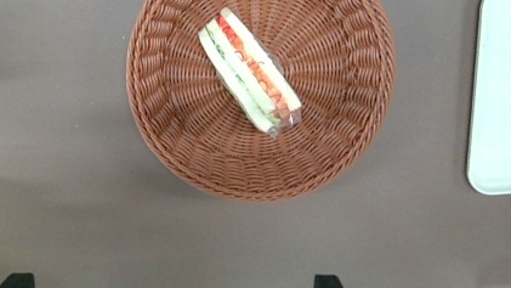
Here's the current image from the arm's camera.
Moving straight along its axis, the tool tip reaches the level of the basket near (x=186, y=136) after 16.1 in.
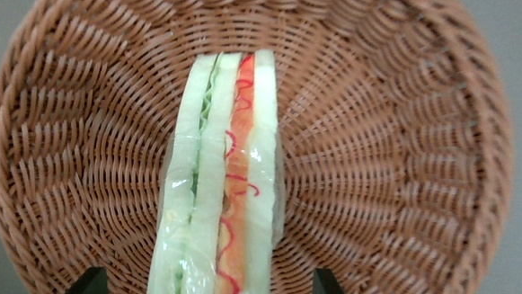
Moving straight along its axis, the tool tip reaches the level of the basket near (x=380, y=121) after 2.8 in.
